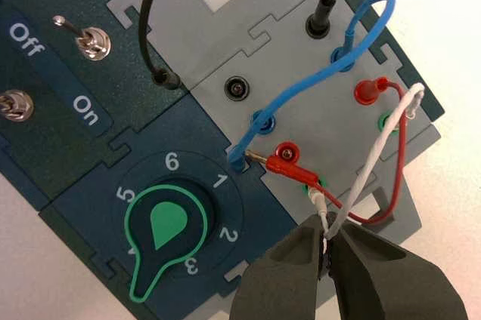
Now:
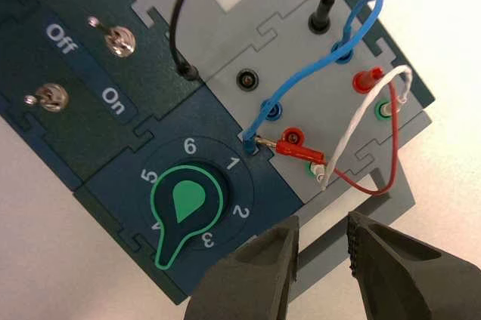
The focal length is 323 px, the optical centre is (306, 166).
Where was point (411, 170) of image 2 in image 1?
[415, 184]
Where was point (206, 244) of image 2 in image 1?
[190, 271]
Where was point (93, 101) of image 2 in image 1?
[62, 110]
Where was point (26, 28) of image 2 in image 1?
out of view
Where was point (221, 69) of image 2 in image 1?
[207, 75]
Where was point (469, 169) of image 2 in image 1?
[475, 184]
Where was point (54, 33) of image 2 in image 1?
[17, 33]
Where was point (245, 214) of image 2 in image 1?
[233, 238]
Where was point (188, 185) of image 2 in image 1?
[168, 207]
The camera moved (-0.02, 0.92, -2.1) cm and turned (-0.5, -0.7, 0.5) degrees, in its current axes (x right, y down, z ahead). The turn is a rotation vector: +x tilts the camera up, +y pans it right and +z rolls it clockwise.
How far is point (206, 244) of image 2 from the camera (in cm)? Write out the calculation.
In image 1: (190, 271)
Lens distortion: small
With the camera's turn undone = (190, 271) rotated by (0.5, 0.7, -0.5) degrees = (196, 268)
Shift in y = 268 - 244 = 24 px
Pixels from centre = 268 - 166 = 102 px
Depth = (focal length · move down - pixels from centre · move ahead) / shift = (323 · 0.92 - 102 · (-2.1)) / 24 = (297.16 - (-214.2)) / 24 = 511.36 / 24 = 21.3 cm
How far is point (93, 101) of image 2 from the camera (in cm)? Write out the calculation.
In image 1: (62, 110)
Lens distortion: small
With the camera's turn undone = (62, 110) rotated by (0.5, 0.7, -0.5) degrees = (67, 110)
Shift in x = 67 - 93 = -26 px
Pixels from centre = 67 - 306 = -239 px
Depth = (focal length · move right - pixels from centre · move ahead) / shift = (323 · (-0.02) - (-239) · (-2.1)) / (-26) = (-6.46 - 501.9) / (-26) = -508.36 / (-26) = 19.6 cm
